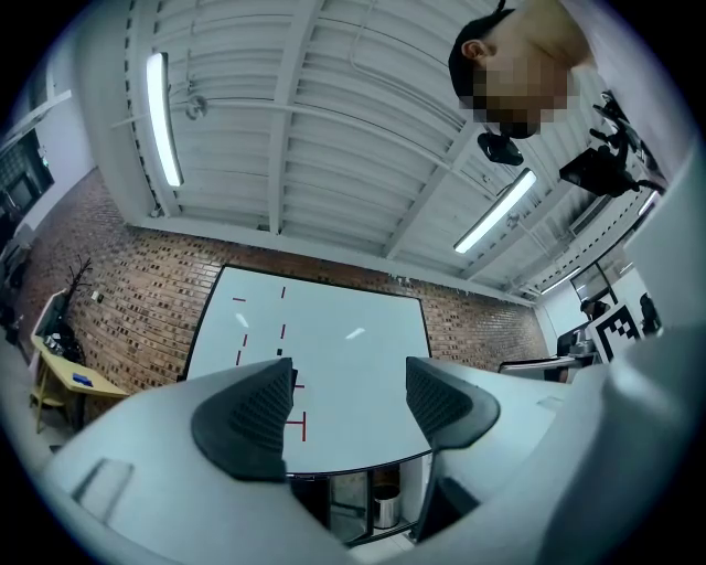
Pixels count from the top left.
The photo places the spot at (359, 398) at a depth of 0.638 m.
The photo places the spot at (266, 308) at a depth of 0.721 m.
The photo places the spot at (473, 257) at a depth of 2.562 m.
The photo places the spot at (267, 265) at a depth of 1.628 m.
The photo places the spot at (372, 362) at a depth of 0.748 m.
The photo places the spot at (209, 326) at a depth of 0.582 m.
